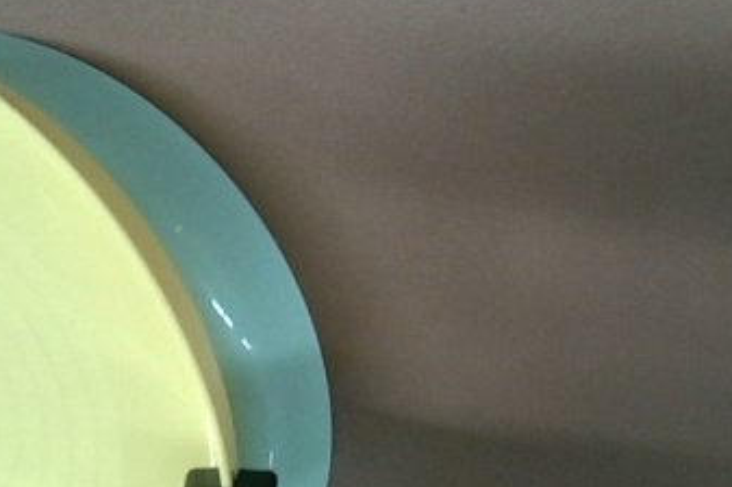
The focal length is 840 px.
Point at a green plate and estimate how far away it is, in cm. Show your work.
Location: (246, 281)
Endpoints: (18, 37), (329, 464)
Size in the image = sqrt((329 - 18)^2 + (464 - 37)^2) = 528 px
Actual size ≈ 11.7 cm
Depth = focal length * actual size / size in the image = 840 * 11.7 / 528 = 18.6 cm
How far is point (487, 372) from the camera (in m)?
0.178
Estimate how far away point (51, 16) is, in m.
0.182
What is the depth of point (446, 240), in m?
0.171
